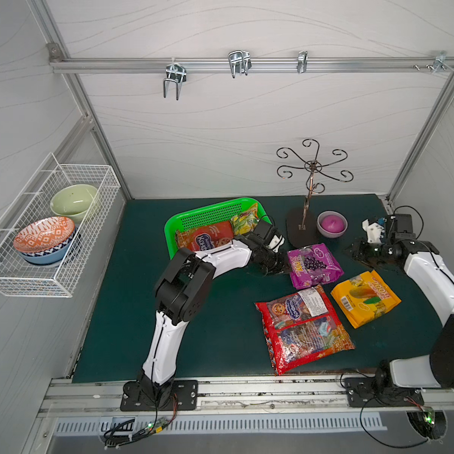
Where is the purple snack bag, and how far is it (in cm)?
(313, 266), 95.8 cm
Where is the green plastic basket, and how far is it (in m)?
(223, 212), 1.108 m
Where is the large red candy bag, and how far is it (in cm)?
(301, 328), 82.7 cm
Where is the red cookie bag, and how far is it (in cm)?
(195, 238), 102.1 cm
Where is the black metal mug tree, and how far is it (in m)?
(302, 224), 1.099 m
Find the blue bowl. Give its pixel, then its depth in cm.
(56, 254), 58.3 cm
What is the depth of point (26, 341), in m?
0.688
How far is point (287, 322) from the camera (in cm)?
84.3
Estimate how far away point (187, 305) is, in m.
0.541
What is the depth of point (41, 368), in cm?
73.3
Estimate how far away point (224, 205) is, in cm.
108.9
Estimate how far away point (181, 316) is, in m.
0.542
